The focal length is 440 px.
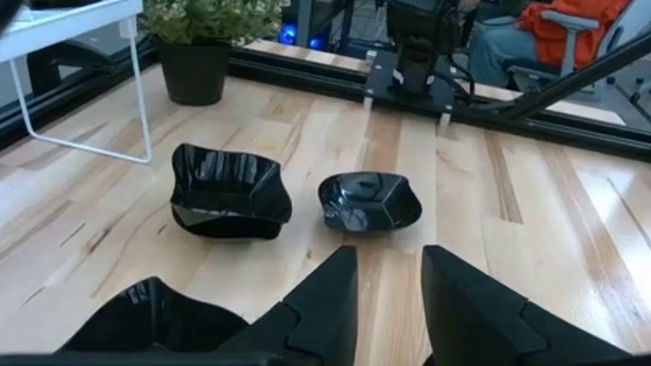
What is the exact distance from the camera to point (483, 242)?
38.2 centimetres

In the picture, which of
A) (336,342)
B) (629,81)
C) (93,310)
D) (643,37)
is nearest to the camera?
(336,342)

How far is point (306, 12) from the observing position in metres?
1.84

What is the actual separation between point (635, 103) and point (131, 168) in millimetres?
3633

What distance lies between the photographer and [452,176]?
1.537 ft

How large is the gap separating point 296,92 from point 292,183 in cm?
21.8

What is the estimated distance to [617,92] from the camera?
321.4 cm

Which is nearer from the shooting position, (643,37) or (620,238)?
(620,238)

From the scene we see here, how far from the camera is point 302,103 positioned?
22.71 inches

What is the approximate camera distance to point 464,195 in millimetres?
440

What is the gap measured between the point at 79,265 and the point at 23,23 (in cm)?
15.5

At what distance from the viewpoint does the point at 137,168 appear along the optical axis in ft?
1.35

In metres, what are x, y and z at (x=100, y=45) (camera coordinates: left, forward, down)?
(0.268, 0.546, -0.164)

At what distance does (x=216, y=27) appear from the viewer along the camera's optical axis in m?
0.46

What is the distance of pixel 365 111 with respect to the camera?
58.2 cm

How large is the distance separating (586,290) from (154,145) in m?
0.41

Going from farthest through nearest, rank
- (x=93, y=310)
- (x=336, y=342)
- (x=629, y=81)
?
1. (x=629, y=81)
2. (x=93, y=310)
3. (x=336, y=342)

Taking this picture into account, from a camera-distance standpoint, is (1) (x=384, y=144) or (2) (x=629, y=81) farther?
(2) (x=629, y=81)

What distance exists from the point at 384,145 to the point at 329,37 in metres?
1.92

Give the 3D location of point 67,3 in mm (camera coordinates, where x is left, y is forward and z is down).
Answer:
(169, 302, -118)

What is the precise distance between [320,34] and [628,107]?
7.487 feet

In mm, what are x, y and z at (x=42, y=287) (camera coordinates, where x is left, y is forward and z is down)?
(181, 292, 67)

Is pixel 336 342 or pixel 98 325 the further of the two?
pixel 98 325
